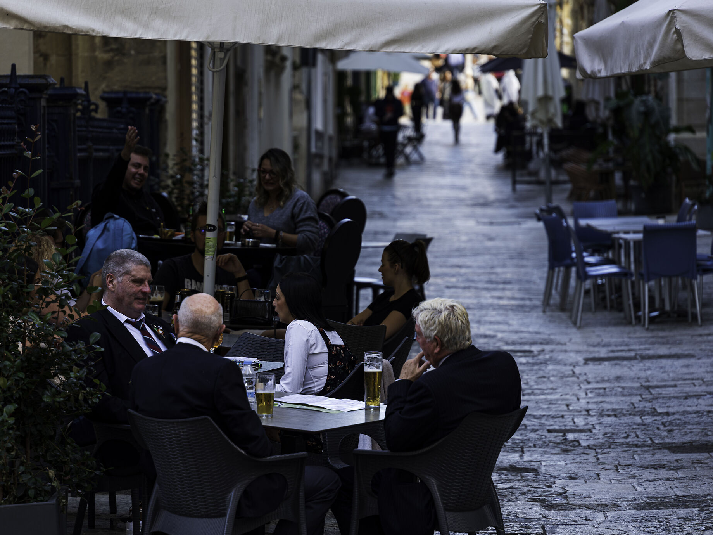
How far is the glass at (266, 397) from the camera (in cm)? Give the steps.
Endpoints: (265, 372), (265, 415)
Physical size: about 17.6 cm
Size in the image = 415 - 372 = 43 px
Focal length: about 3870 px
Depth = focal length * physical size / size in the image = 3870 * 17.6 / 43 = 1584.0 cm
